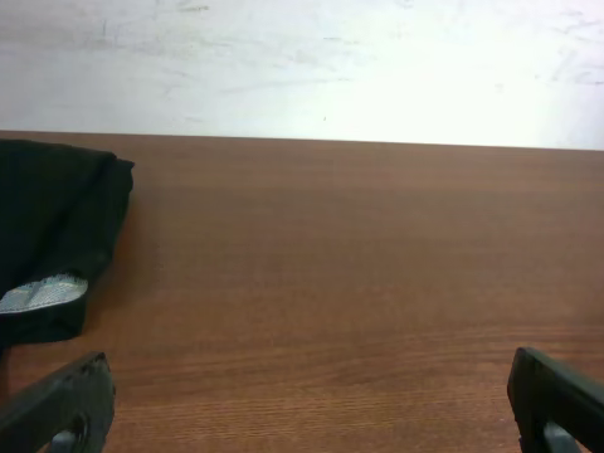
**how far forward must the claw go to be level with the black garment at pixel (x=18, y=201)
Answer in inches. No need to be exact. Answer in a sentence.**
Moving straight along its axis, the tool tip reaches the level of the black garment at pixel (x=18, y=201) after 9 in.

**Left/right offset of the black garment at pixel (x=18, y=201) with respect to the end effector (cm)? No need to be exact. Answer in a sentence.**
To be in line with the black garment at pixel (x=18, y=201), the fingertips should slide 23 cm left.

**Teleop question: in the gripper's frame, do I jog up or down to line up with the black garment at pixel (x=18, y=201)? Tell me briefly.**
Shift down.

